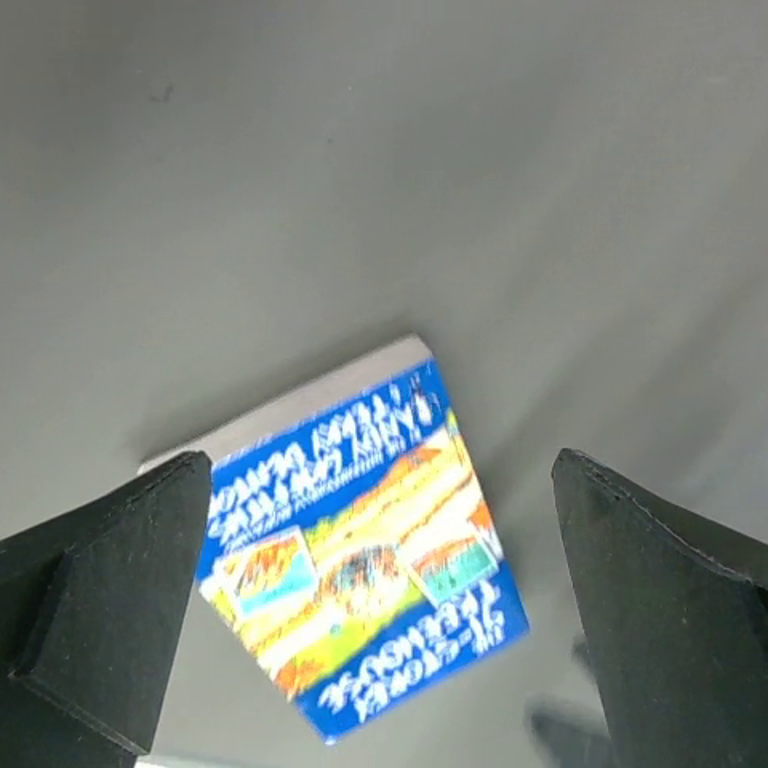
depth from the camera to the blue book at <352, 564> 29.3 cm
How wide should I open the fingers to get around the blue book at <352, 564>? 13.2 cm
